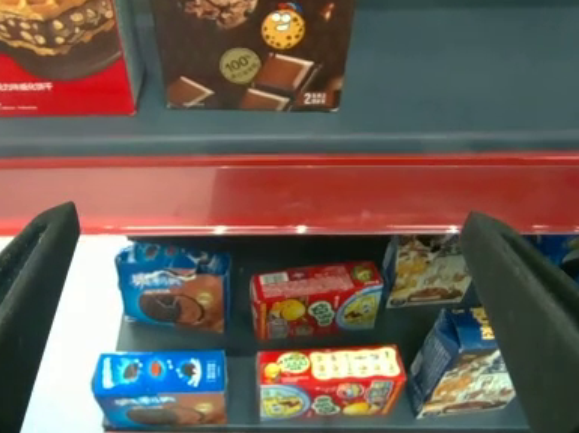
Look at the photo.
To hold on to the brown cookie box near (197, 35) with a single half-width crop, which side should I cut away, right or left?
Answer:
right
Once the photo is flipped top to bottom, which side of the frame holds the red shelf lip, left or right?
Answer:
right
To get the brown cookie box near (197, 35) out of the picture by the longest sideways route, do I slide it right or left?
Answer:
right
